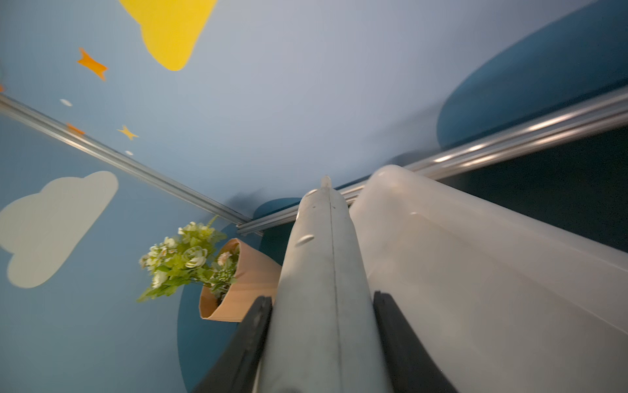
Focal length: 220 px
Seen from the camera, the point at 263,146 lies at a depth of 525 mm.
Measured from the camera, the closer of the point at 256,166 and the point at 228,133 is the point at 228,133.
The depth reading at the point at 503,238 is 277 mm.
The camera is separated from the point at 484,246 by 334 mm.
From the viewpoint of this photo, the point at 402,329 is 73 mm away.
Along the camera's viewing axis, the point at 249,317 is 80 mm out.
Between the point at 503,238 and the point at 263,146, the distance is 463 mm.
